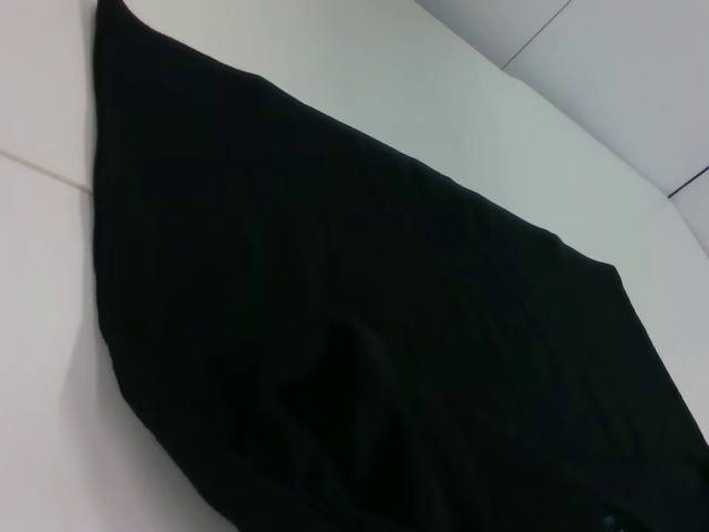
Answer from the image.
greater camera distance (point 485,136, point 230,23):
Point 485,136.
point 230,23 ↔ point 461,360 distance:
272 mm.
Euclidean distance point 240,206 to point 485,136:
399 mm.
deeper object, point 247,95 vs point 366,379:
Point 247,95.
